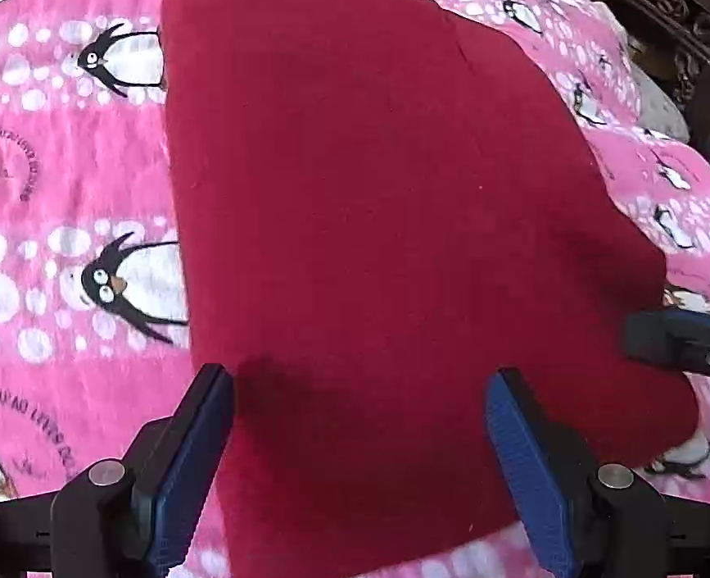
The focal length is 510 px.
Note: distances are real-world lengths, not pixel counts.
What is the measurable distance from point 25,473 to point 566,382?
0.179 metres

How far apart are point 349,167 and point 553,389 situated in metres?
0.102

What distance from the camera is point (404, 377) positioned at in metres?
0.146

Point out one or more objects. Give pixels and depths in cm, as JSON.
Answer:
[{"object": "dark red fleece garment", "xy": [389, 229], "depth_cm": 16.5}]

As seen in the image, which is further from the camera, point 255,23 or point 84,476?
point 255,23

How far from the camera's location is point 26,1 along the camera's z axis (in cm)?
20.6

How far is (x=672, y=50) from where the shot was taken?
82.1cm

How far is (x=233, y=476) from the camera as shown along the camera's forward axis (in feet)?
0.433

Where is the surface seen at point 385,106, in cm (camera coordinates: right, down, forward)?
(1.2, -7.1, 18.8)

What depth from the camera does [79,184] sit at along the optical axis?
20.1 centimetres

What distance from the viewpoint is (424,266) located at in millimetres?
163

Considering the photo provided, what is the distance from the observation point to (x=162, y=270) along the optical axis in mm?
191

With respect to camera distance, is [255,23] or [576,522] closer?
[576,522]

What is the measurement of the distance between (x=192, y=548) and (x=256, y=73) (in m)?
0.170

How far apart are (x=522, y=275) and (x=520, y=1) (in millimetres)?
425

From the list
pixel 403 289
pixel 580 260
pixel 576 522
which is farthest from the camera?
pixel 580 260

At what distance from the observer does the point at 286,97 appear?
0.586ft

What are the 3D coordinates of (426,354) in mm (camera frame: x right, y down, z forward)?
(21, 20, 150)
